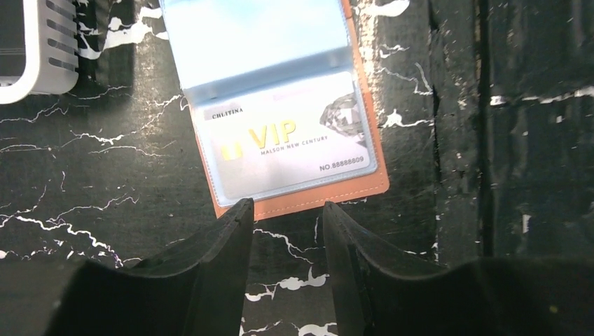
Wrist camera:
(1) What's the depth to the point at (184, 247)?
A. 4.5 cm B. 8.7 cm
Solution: B.
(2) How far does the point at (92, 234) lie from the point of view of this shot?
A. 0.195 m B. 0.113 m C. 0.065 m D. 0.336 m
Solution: A.
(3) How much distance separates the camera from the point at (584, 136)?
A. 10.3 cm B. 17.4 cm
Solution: B.
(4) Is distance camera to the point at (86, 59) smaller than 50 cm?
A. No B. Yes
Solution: B.
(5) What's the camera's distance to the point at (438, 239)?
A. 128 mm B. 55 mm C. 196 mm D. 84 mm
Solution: C.
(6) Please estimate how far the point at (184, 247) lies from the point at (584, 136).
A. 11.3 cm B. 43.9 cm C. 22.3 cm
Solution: C.
